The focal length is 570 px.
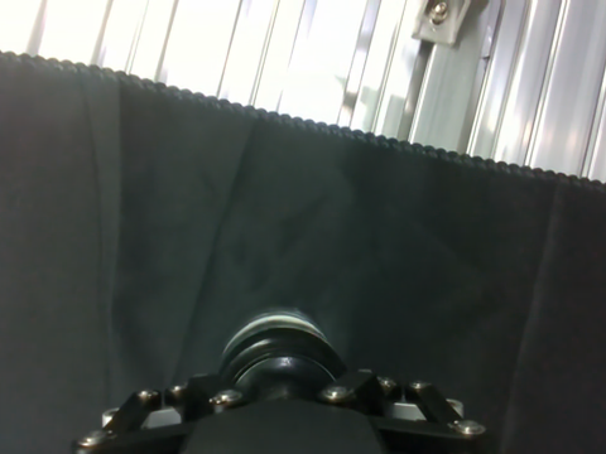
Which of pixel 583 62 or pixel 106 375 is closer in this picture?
pixel 106 375

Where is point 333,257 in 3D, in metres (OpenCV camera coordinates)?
(0.019, 0.019, 0.358)

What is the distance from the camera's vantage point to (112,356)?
34.7cm

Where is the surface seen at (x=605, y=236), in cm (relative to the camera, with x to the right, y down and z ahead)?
(19.3, 0.6, 37.1)

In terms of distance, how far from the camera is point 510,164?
367mm

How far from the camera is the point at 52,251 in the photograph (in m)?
0.344

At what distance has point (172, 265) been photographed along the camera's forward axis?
35.0 centimetres

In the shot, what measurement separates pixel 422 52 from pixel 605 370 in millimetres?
235

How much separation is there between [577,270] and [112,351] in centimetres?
29.6

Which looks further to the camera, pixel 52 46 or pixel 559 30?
pixel 559 30

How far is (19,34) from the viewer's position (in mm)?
344

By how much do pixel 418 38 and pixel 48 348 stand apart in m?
0.299

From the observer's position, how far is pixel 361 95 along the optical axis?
36.2cm

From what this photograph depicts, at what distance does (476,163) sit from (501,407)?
156 mm

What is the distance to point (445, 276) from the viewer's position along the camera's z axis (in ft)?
1.192

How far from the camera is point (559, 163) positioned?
0.371 meters

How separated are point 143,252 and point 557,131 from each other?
274 mm

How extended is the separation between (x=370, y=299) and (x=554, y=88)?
0.594 ft

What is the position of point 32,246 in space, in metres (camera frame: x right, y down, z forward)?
(-0.164, 0.012, 0.343)

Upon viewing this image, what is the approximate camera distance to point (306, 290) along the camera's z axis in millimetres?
357

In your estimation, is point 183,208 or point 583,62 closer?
point 183,208
